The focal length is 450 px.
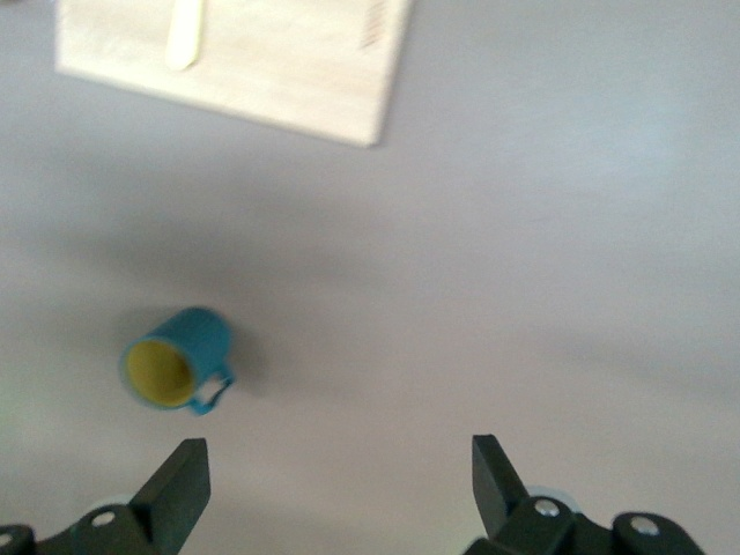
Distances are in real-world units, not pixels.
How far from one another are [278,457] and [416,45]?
503 millimetres

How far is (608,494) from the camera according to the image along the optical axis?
541 mm

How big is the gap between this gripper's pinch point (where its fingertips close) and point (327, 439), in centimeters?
42.1

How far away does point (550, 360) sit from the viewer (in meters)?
0.499

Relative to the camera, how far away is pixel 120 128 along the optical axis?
47.1 centimetres

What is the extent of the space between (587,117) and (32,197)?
1.969 feet

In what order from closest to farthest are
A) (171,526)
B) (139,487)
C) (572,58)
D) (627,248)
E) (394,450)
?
(171,526)
(572,58)
(627,248)
(394,450)
(139,487)

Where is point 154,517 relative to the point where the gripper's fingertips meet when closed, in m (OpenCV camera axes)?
(-0.045, 0.001, -0.051)

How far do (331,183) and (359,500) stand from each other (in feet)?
1.328

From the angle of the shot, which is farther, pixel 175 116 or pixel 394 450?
pixel 394 450

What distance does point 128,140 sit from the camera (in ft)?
1.554

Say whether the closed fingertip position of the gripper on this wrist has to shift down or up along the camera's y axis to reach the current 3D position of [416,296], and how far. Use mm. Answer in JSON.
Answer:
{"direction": "up", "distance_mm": 41}

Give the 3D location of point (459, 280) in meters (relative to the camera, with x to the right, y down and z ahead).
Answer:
(0.093, 0.001, 0.483)

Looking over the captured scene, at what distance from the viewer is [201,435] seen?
0.574 metres

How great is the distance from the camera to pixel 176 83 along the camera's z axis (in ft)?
1.463

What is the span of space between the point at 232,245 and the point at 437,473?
0.371 m

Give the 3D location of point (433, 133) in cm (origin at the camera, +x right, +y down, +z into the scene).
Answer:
(6.0, -14.4, 44.3)

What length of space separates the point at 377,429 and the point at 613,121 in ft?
1.379

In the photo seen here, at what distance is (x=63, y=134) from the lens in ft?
1.572

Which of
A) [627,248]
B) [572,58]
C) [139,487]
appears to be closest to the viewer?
[572,58]

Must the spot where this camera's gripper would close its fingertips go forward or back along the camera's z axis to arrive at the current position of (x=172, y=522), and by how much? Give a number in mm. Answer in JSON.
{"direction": "back", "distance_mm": 43}

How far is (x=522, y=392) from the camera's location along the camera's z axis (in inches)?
20.22

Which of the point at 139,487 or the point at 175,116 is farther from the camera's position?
the point at 139,487

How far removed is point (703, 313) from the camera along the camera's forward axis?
0.468 metres

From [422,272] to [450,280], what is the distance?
31 millimetres

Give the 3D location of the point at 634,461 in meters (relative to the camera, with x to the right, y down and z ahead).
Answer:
(0.310, 0.217, 0.525)

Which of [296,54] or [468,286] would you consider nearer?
[296,54]
